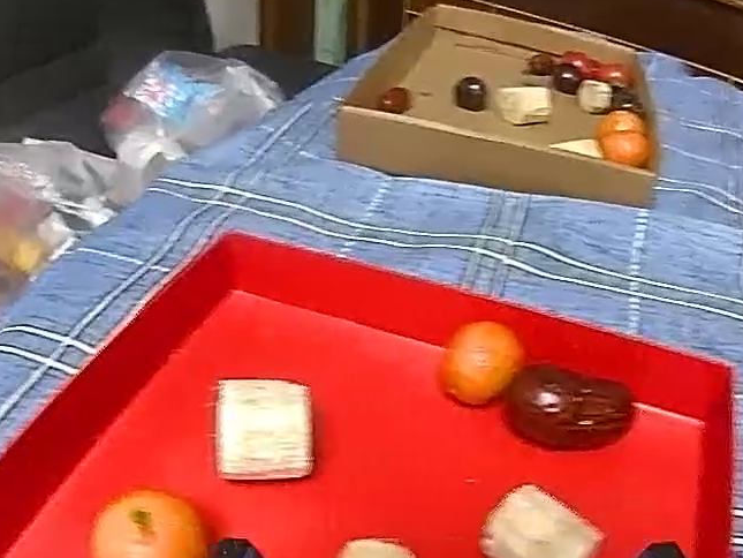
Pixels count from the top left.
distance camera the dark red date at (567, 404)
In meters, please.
0.258m, roughly.
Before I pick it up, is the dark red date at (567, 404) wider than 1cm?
Yes
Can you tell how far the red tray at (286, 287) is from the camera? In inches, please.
That's 12.4in.
